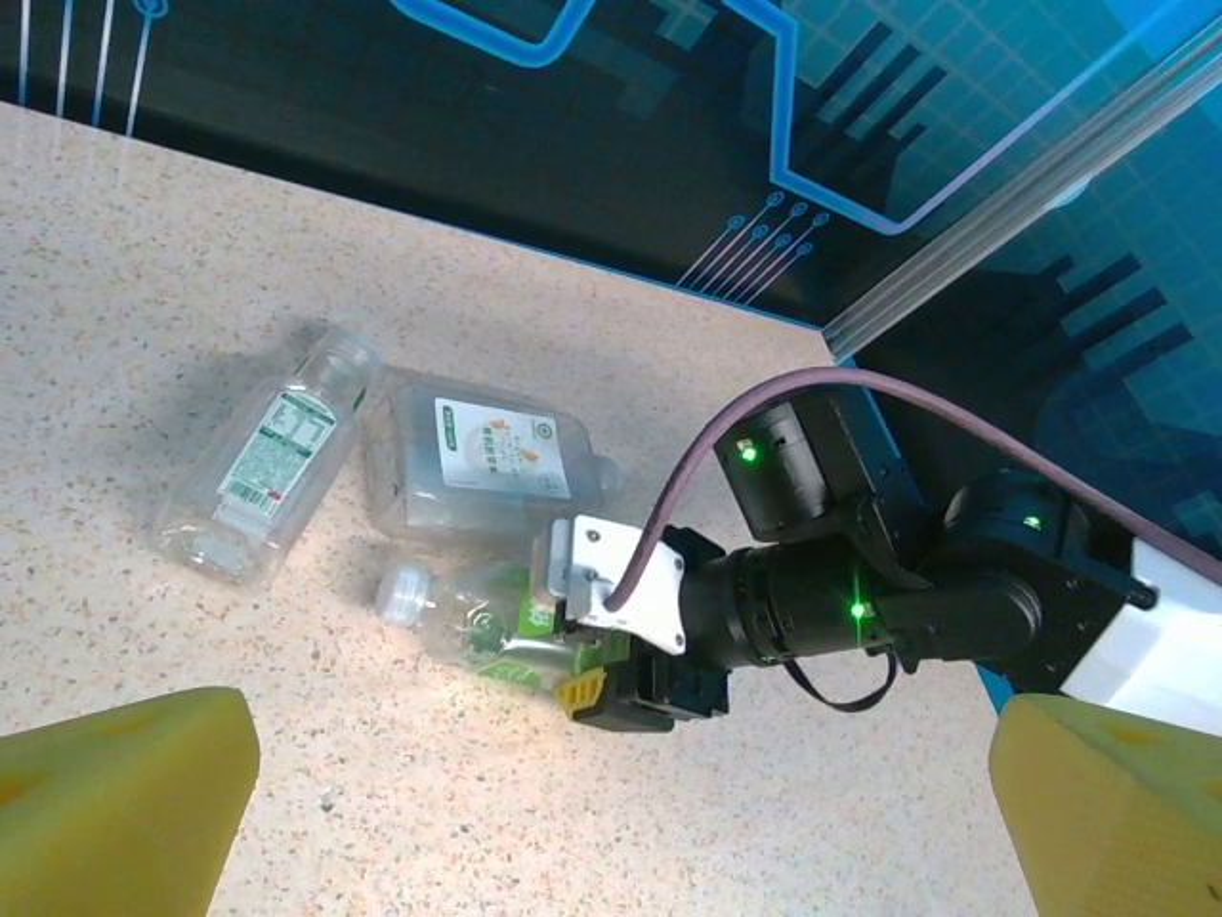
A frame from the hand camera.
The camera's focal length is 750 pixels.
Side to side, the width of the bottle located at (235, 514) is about 5.6cm.
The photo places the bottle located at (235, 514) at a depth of 33.0cm.
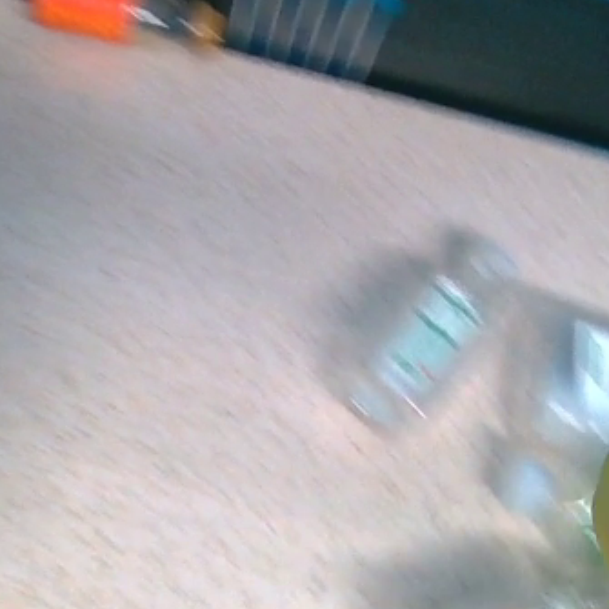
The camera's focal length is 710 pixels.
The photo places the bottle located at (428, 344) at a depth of 42.9cm.
